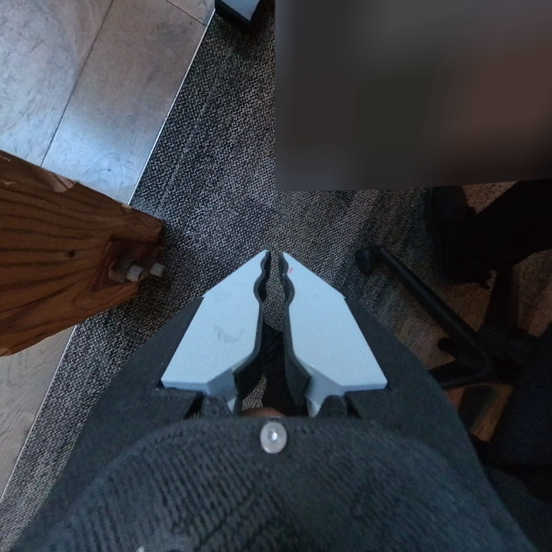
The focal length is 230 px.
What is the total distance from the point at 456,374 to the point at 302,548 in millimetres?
617

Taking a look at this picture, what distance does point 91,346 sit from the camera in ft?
1.68

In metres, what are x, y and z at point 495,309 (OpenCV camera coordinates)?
(0.498, 0.076, 0.526)

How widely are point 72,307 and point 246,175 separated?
41.5 cm

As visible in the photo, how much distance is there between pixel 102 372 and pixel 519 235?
0.94 meters

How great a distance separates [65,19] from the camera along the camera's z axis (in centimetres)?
44.3

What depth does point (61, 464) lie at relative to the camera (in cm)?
52.6

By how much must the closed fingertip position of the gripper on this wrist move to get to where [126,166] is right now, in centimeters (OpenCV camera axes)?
(-31.3, -21.6, 33.5)

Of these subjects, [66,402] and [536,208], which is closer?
[536,208]

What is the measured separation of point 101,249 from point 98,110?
14.20 inches

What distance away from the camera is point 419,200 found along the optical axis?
0.64m

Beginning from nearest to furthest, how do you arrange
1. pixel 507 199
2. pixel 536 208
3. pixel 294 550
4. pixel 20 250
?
pixel 294 550
pixel 20 250
pixel 536 208
pixel 507 199

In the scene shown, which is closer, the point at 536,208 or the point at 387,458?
the point at 387,458

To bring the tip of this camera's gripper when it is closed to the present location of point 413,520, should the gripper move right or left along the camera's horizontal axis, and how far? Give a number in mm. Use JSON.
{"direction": "right", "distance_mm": 24}

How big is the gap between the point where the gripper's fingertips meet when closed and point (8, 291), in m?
0.23

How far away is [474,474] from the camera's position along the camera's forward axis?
0.05 metres

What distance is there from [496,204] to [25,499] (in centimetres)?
124.4

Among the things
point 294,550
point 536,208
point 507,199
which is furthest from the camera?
point 507,199

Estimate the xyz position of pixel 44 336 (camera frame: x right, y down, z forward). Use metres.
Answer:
(-0.266, 0.070, 0.266)

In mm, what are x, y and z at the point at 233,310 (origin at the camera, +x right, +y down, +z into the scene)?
(-16, 13, 88)

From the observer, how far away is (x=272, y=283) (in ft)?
1.91

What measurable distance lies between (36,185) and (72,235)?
7.2cm

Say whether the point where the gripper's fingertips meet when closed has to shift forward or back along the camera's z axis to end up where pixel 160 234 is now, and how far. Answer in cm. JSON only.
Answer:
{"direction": "forward", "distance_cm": 36.3}

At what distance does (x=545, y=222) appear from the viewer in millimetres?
430

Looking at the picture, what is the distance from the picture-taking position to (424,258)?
2.178 ft

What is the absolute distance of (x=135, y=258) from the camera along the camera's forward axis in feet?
1.35

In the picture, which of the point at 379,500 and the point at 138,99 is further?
the point at 138,99
